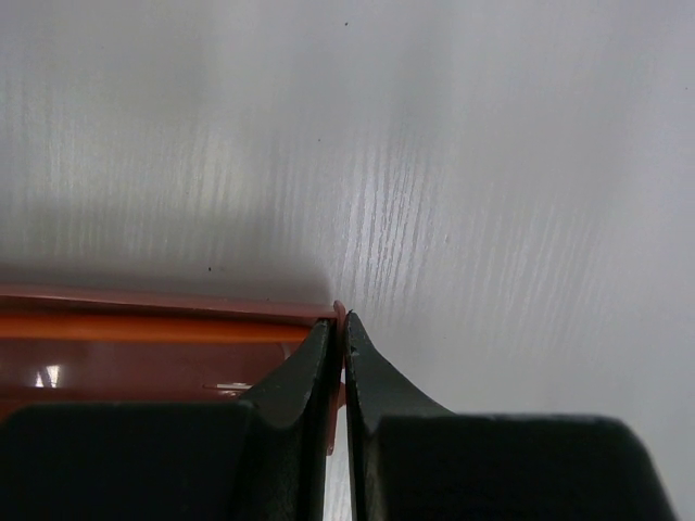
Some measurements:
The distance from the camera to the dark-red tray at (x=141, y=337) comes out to 0.146 m.
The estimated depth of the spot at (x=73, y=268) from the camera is 0.149 m.
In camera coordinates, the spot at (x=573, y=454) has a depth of 0.032 m.
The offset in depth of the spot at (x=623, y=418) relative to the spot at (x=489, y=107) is 0.046 m.
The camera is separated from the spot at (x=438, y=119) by 0.158 m.
